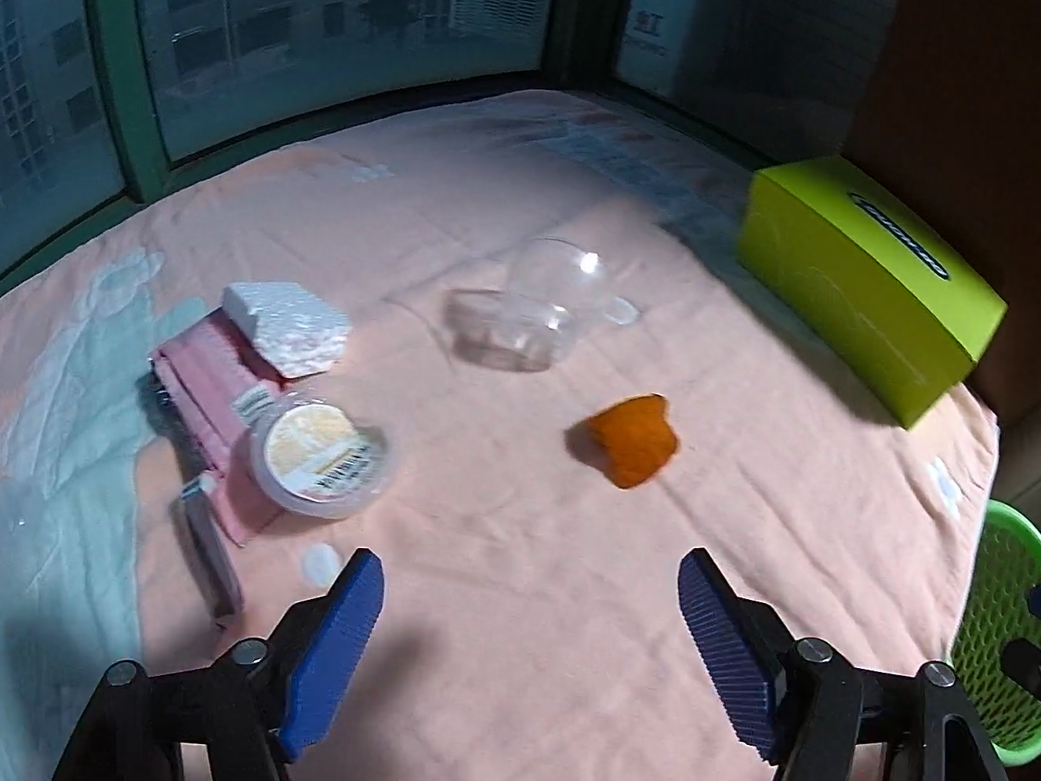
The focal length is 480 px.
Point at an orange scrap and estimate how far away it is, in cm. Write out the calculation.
Location: (635, 443)
Endpoints: (622, 401), (652, 477)
Apparent span = √((652 − 622)² + (477 − 401)²) = 82 px
Physical span ≈ 4.1 cm
Distance from the camera = focal length × physical span / apparent span = 480 × 4.1 / 82 = 24.0 cm
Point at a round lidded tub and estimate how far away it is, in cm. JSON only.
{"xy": [321, 459], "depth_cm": 19.7}
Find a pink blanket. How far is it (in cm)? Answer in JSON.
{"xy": [568, 721], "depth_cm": 16.7}
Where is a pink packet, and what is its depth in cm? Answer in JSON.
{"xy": [215, 400], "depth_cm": 20.4}
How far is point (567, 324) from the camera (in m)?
0.254
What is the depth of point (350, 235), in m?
0.326
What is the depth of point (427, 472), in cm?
22.6
